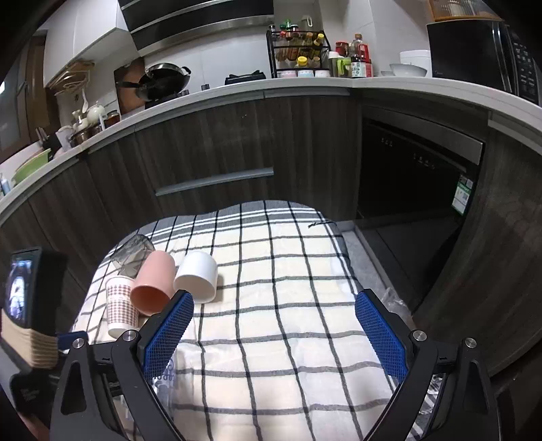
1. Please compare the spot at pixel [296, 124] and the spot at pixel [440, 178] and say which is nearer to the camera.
The spot at pixel [440, 178] is closer.
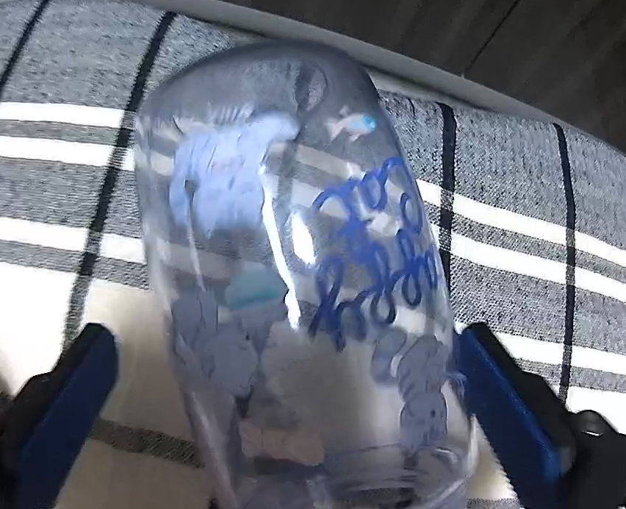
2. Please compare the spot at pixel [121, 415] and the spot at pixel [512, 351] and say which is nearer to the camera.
The spot at pixel [121, 415] is closer.
